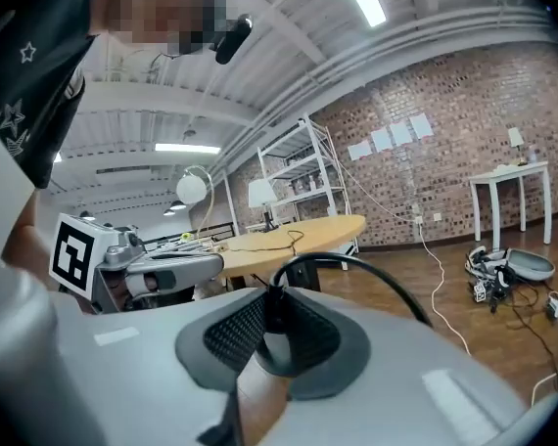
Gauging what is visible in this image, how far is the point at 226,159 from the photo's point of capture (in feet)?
10.220

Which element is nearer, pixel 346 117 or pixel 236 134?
pixel 346 117

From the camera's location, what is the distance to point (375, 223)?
5.479 ft

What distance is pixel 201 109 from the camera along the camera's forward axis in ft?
4.922

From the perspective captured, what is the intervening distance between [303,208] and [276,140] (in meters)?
1.334

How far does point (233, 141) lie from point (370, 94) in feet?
7.616

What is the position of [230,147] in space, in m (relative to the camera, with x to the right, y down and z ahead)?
(-0.949, -1.473, 2.611)

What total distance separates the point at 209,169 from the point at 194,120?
1548 millimetres

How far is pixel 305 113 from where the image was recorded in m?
1.436

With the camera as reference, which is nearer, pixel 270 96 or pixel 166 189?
pixel 270 96

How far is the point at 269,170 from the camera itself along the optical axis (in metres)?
2.698

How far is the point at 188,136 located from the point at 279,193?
1756 millimetres

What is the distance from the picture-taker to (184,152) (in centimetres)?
266.8

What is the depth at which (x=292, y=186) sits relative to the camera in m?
2.010

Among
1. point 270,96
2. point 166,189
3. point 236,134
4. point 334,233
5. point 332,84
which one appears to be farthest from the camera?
point 166,189

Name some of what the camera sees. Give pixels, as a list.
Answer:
- black lamp plug (273, 307)

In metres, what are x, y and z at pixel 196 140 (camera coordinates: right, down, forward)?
(-1.682, -1.662, 2.527)

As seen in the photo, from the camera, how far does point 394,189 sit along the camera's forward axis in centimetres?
143.8
